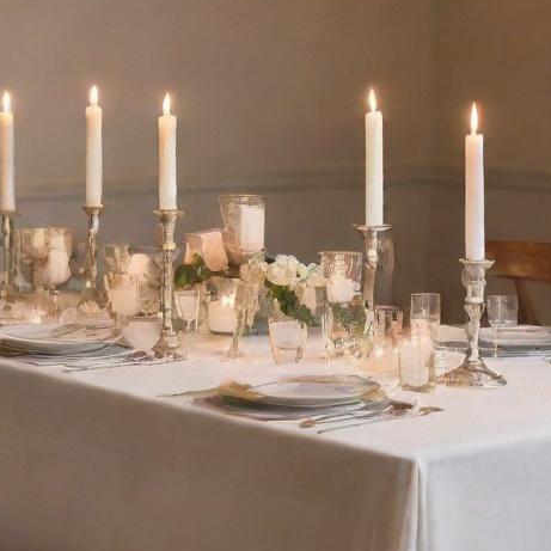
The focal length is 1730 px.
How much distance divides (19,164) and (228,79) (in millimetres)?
843

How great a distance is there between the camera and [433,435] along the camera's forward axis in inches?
98.3

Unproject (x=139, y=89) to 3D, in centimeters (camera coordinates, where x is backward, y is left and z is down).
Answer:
(-539, 42, -58)

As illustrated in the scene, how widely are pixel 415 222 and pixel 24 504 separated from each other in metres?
3.34

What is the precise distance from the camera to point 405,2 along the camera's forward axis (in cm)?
613

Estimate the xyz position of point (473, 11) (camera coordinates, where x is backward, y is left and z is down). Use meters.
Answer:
(-6.06, -0.70, -0.93)

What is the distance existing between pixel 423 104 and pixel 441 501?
392cm

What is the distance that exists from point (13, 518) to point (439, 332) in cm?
94

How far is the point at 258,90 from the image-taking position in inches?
226

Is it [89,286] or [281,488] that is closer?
[281,488]

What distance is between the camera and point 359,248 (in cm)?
615

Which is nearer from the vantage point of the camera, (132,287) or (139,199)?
(132,287)

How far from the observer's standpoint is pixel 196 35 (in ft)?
18.1

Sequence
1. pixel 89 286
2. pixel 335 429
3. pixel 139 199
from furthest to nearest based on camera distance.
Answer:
pixel 139 199 > pixel 89 286 > pixel 335 429

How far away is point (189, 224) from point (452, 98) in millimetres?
1160

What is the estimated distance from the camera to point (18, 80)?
5.10 m

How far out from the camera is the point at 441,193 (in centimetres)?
623

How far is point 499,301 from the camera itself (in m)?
3.21

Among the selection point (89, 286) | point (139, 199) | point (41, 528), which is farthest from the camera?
point (139, 199)

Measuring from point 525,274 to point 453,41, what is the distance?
2191mm

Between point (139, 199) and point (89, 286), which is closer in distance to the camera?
point (89, 286)

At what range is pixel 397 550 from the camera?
235cm

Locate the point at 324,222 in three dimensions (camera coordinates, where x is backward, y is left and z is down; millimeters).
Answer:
(-5969, -169, -182)
